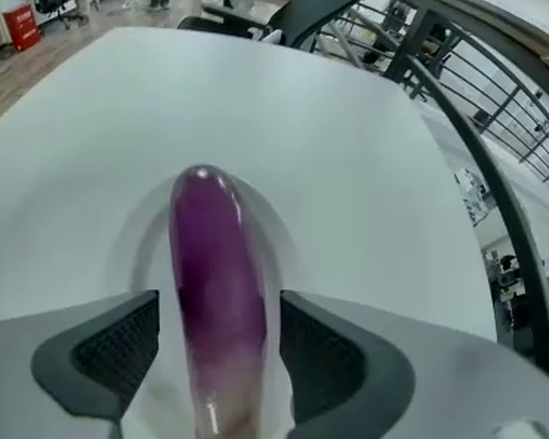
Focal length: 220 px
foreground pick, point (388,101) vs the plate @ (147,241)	The plate @ (147,241).
